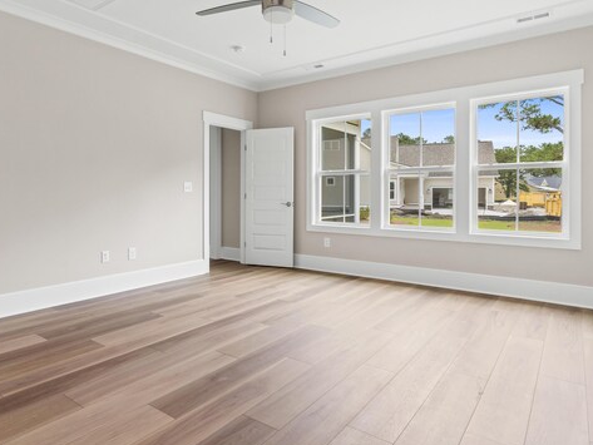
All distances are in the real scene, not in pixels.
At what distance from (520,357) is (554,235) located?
2.02 meters

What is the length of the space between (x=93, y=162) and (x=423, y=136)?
3871 mm

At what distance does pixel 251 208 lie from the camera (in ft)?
20.1

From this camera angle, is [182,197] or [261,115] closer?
[182,197]

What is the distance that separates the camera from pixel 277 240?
5.99m

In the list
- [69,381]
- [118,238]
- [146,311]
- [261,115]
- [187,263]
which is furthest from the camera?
[261,115]

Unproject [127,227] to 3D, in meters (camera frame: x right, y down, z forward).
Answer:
(-1.96, 0.05, 4.48)

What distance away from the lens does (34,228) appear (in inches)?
144

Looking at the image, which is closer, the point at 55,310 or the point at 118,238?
the point at 55,310

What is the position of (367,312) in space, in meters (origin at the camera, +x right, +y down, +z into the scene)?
(0.66, 0.83, 3.71)

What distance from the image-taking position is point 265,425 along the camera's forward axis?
1.88 metres

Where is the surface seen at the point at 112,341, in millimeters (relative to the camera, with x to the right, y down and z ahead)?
(-1377, 885, 2927)

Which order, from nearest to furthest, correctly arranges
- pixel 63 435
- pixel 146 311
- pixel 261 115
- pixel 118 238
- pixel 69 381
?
pixel 63 435
pixel 69 381
pixel 146 311
pixel 118 238
pixel 261 115

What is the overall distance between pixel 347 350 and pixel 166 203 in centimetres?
312

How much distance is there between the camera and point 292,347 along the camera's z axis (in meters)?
2.84

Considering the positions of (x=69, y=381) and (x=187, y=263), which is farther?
(x=187, y=263)

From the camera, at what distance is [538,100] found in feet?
13.8

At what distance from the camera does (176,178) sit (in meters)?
5.02

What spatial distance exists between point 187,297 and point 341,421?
263 centimetres

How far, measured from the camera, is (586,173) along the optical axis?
3905 mm

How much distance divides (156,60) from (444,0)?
3.28 metres

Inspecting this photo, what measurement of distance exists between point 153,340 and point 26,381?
834 mm

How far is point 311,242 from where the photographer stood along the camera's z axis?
5830 mm
